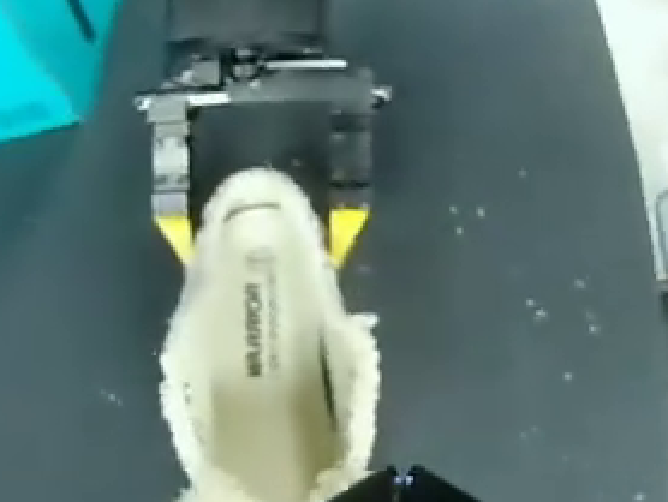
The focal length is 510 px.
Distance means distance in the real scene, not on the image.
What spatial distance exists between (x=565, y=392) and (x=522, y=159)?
0.166 meters

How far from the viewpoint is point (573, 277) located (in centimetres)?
31.9

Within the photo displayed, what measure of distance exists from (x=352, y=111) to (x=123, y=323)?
184 mm

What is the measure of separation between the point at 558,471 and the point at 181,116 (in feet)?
1.004

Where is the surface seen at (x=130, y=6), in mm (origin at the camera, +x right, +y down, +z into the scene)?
(-172, -202, 361)

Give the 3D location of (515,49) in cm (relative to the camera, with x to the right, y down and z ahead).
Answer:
(14.2, -16.7, 37.2)

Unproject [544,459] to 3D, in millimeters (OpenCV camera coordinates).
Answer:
(131, 132, 283)

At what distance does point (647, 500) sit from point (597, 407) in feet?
0.283

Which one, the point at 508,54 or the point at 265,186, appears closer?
the point at 265,186

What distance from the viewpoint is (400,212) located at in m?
0.323

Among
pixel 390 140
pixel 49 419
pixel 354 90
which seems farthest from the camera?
pixel 390 140

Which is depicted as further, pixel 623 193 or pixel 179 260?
pixel 623 193

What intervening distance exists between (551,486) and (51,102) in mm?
421

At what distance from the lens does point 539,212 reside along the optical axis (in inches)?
13.03

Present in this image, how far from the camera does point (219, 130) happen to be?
0.332 meters

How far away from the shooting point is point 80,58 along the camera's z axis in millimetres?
317

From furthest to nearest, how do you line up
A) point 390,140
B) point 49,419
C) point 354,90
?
point 390,140 → point 49,419 → point 354,90

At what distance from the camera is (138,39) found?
1.153ft

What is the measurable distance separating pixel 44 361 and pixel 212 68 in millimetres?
207

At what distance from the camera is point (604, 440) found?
0.288m

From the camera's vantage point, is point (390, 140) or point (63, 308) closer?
point (63, 308)

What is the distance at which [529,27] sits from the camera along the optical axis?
1.250 feet

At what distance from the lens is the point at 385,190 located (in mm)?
327
